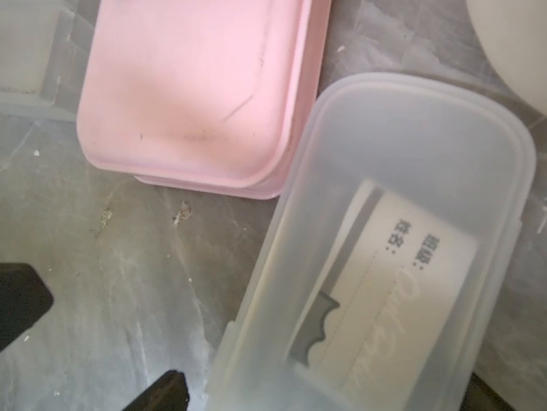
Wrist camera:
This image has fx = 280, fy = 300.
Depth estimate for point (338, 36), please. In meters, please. 0.124 meters.
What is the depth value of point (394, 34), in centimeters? 11.5 centimeters.
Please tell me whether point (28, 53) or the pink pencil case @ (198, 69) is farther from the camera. Point (28, 53).
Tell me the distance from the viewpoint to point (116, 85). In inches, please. 4.9 inches.
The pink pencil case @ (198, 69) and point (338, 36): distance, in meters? 0.060 meters.
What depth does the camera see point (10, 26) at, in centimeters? 16.0 centimeters.
